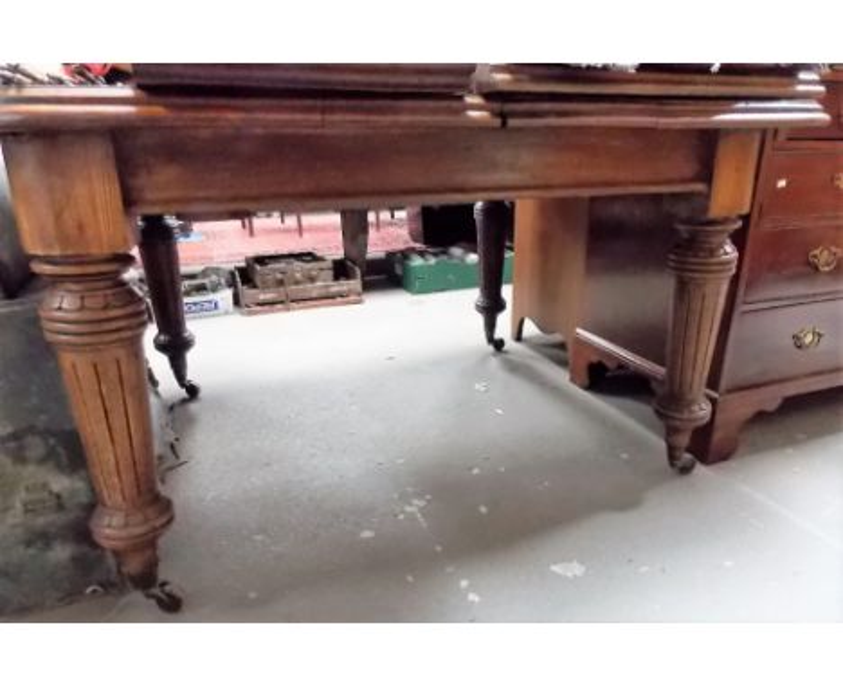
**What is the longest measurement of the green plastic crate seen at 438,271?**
Looks like 47 centimeters.

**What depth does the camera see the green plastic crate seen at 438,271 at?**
Depth: 339 centimeters.

